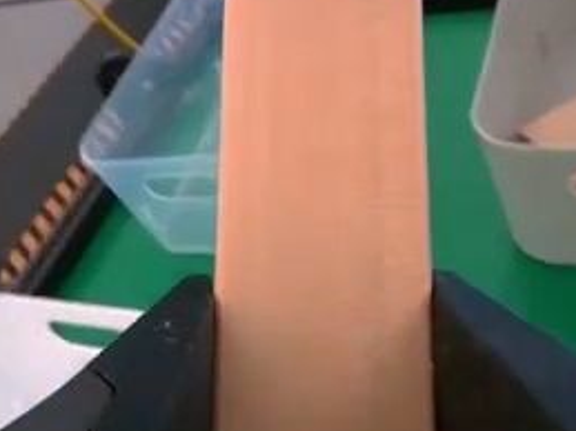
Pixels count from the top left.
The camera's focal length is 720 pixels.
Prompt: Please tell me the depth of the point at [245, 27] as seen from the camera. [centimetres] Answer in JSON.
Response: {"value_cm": 10.5}

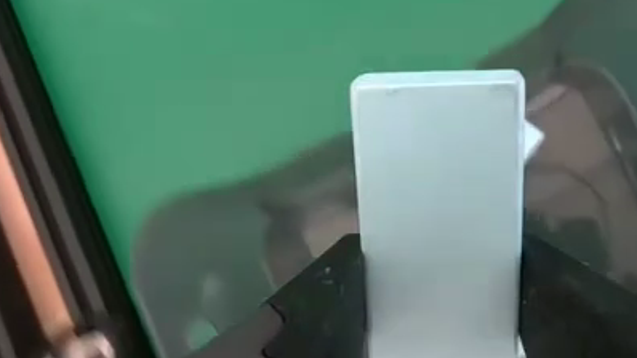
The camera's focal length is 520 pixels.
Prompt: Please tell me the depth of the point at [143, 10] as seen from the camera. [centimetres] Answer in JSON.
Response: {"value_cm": 27.6}

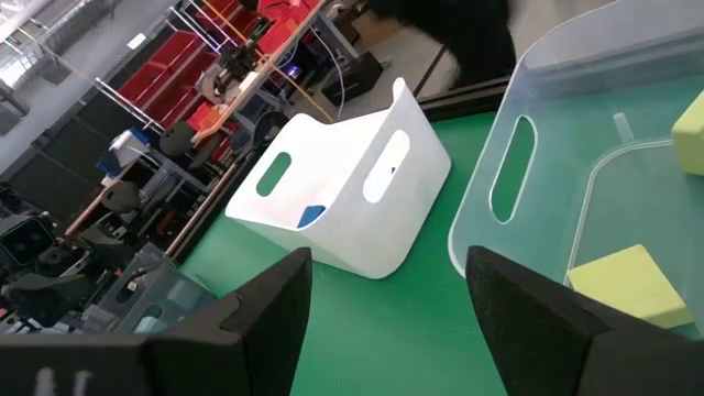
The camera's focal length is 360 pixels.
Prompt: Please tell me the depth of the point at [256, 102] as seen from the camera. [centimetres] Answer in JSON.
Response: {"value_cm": 333.6}

